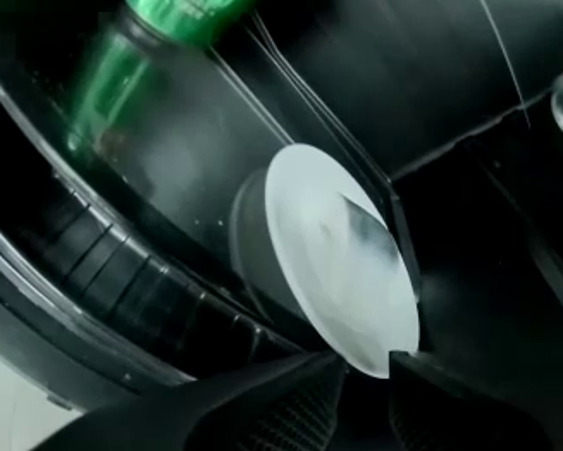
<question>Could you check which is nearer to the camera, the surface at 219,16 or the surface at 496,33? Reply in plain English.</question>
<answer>Closer: the surface at 219,16</answer>
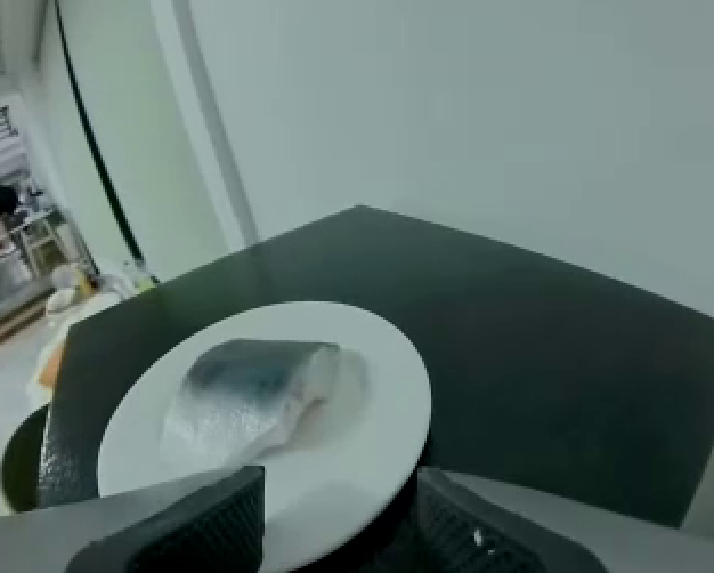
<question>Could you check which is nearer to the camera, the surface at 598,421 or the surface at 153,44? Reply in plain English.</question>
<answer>Closer: the surface at 598,421</answer>
